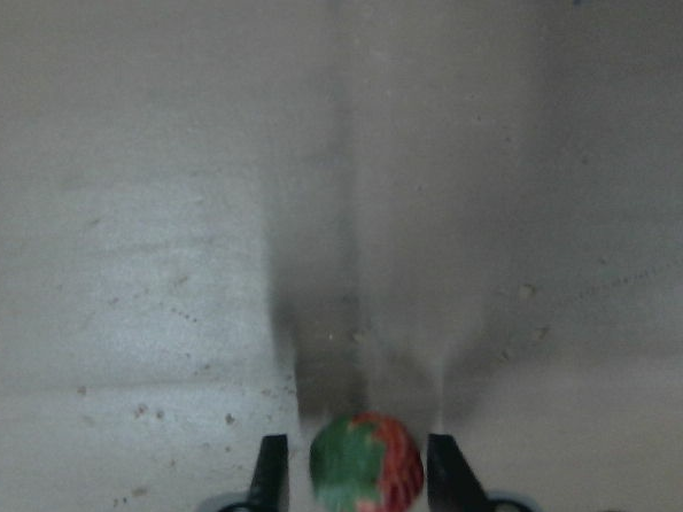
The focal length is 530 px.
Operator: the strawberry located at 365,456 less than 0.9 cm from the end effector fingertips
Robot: no
